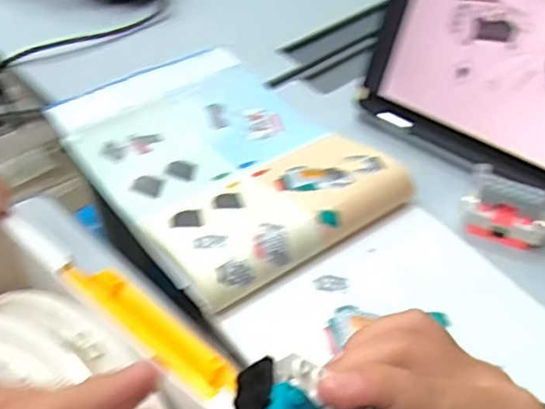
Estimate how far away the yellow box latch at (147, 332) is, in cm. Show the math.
Opposite edges: (74, 267), (232, 393)
Real size ~ 11.4 cm
Size in pixels = sqrt((232 - 74)**2 + (393 - 267)**2) = 202 px
Focal length ~ 620 px
Depth = focal length * real size / size in pixels = 620 * 11.4 / 202 = 35.0 cm
